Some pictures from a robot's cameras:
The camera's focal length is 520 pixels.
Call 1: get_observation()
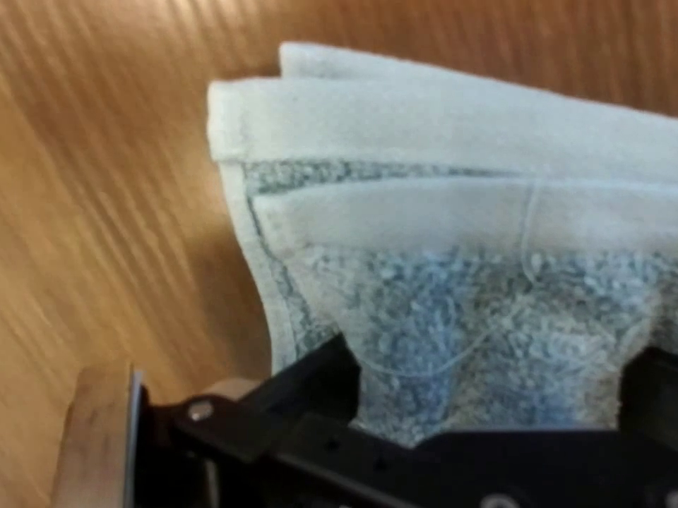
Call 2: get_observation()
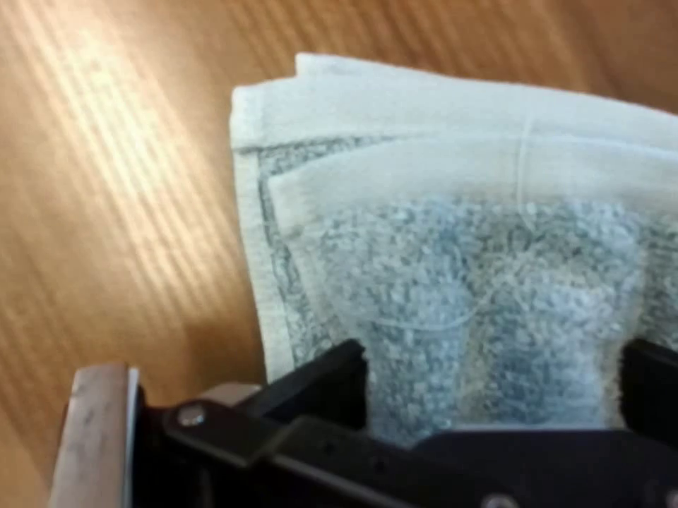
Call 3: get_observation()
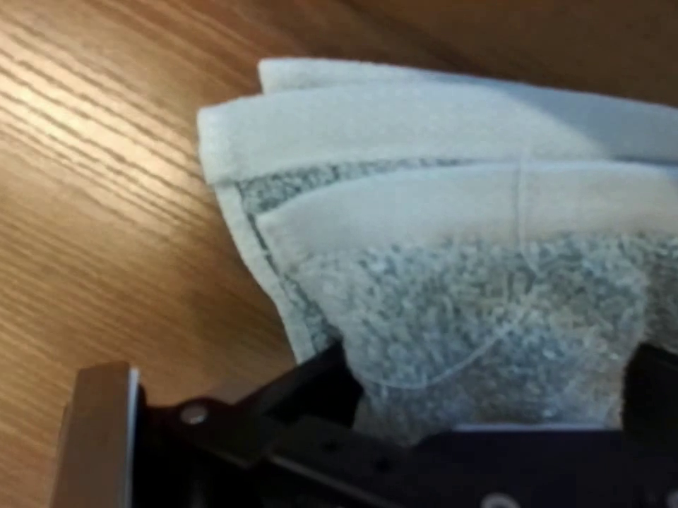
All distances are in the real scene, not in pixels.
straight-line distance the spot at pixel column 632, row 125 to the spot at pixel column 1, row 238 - 153 mm
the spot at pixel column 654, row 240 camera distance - 116 mm
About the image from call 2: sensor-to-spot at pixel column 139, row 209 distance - 148 mm
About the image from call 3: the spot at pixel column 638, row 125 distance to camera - 111 mm
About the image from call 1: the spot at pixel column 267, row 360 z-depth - 151 mm
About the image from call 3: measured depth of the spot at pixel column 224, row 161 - 123 mm
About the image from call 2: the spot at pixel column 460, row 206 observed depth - 130 mm
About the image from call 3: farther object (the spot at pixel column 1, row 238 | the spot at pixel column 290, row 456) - The spot at pixel column 1, row 238
